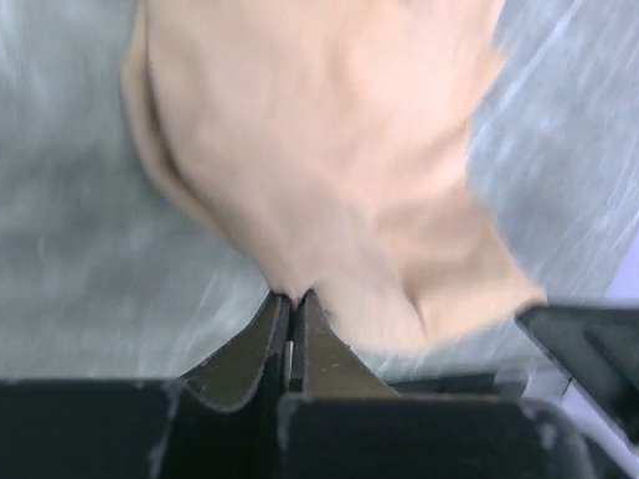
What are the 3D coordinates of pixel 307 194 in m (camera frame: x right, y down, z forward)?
(-0.006, -0.023, 0.246)

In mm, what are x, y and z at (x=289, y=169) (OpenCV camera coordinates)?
(-14, -34, 236)

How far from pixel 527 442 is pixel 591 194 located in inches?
22.23

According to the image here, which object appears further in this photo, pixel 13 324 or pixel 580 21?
pixel 580 21

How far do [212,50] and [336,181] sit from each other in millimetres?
93

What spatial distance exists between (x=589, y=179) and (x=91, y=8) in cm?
49.1

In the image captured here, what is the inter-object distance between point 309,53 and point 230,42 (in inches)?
1.55

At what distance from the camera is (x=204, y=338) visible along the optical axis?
0.28m

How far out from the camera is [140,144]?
206mm

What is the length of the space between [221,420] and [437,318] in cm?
22.7

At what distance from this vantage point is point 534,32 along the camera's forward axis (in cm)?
35.0

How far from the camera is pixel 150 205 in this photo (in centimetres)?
22.5

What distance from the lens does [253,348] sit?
0.10 metres

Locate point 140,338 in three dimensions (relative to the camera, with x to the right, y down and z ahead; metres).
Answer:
(-0.092, 0.051, 0.250)

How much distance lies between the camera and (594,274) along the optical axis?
626 millimetres

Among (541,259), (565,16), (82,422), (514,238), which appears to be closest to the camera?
(82,422)

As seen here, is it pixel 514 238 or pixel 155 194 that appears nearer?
pixel 155 194

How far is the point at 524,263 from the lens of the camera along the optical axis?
48.6cm

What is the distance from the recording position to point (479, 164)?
14.65 inches

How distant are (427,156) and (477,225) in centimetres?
5.4

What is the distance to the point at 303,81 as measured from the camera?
22.5 cm

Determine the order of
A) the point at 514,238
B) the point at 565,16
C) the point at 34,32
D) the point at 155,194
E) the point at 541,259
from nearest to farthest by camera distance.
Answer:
the point at 34,32 < the point at 155,194 < the point at 565,16 < the point at 514,238 < the point at 541,259

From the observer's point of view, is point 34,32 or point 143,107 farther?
point 143,107
